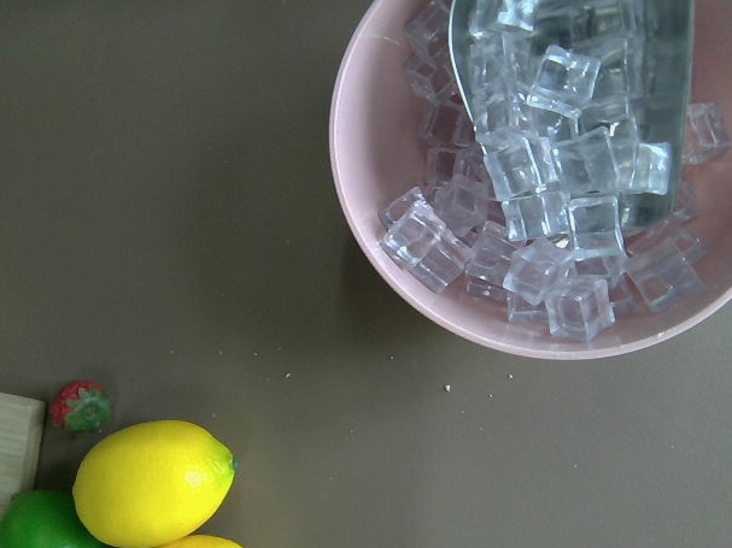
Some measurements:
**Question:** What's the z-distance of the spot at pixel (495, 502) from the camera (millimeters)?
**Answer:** 331

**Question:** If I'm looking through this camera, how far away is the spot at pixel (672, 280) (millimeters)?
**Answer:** 249

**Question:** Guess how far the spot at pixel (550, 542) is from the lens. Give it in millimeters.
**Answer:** 325

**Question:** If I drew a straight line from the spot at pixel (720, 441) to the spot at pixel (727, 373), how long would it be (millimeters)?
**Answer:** 39

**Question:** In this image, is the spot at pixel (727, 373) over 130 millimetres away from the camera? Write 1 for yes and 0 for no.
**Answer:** 1

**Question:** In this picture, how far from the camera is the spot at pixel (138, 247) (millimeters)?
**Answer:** 369

